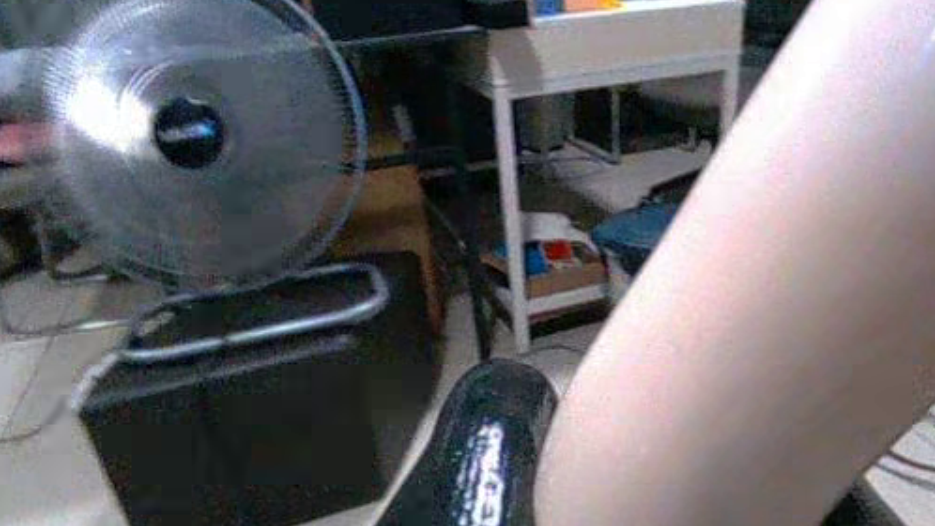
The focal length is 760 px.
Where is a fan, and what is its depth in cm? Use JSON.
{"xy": [203, 100], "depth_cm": 97.1}
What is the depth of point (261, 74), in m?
0.98
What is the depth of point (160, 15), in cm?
95.3
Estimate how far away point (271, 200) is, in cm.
101.4
